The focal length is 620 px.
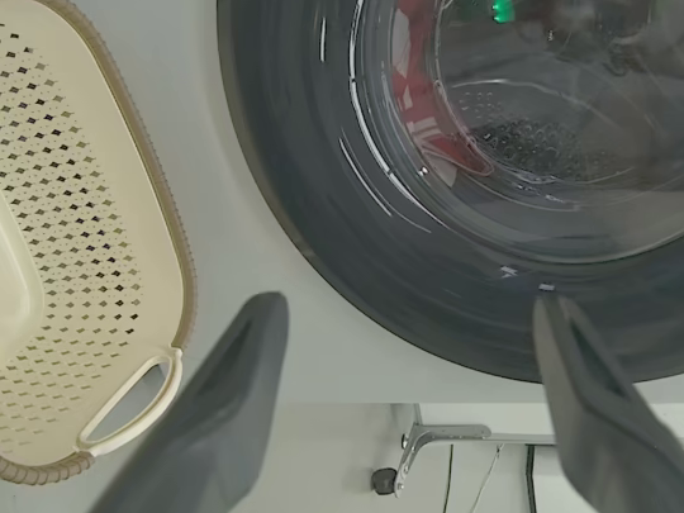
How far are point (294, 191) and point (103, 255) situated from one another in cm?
17.3

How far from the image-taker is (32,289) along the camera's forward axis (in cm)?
53.8

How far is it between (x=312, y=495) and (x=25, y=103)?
813 millimetres

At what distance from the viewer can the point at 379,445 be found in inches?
54.77

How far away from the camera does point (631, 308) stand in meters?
0.437

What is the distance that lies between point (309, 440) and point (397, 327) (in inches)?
25.87

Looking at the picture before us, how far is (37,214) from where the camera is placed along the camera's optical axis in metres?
0.511

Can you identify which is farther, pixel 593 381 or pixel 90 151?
pixel 90 151

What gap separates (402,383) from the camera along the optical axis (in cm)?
55.7

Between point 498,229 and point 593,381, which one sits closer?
point 593,381

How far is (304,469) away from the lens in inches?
41.25

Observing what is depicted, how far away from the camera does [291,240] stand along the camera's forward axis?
0.468 metres

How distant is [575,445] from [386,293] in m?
0.393

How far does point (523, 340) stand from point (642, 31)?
0.783 ft

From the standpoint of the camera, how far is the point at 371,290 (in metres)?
0.475

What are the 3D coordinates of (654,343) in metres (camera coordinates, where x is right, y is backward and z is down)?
(0.226, -0.427, 0.064)

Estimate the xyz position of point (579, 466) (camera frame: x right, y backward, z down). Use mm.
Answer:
(32, -80, 28)

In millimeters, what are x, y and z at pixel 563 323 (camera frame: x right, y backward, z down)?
(34, -93, 11)

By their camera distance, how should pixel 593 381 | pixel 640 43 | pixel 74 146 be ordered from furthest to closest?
pixel 74 146
pixel 640 43
pixel 593 381

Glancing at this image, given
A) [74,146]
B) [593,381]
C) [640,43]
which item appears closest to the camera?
[593,381]

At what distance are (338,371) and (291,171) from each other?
20.7cm

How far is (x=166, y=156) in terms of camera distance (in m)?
0.511

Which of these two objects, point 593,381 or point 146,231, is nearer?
point 593,381
